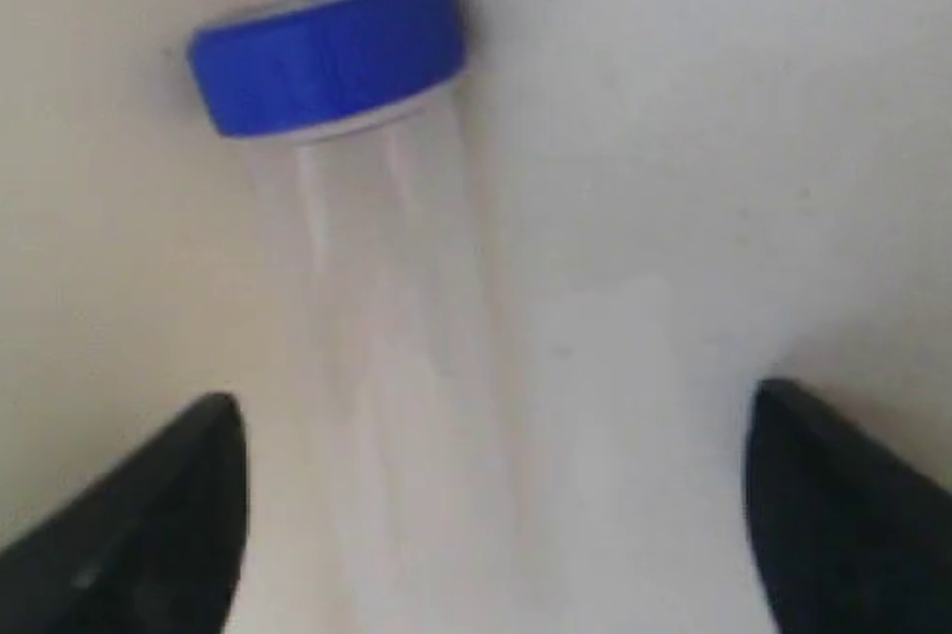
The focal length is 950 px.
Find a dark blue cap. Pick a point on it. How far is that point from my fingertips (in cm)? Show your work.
Where the fingertips would meet: at (495, 453), depth ≈ 12.0 cm
Dark blue cap: at (331, 54), depth ≈ 10.1 cm
Ahead = object depth - fingertip depth = 10.1 - 12.0 = -1.9 cm
Right of the fingertips ≈ -1.7 cm
Down from the fingertips ≈ -4.8 cm
Total distance = sqrt(ahead^2 + right^2 + down^2) = sqrt((-1.9)^2 + (-1.7)^2 + (-4.8)^2) = 5.4 cm
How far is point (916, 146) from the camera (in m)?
0.103
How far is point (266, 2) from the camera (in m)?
0.125
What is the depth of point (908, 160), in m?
0.104
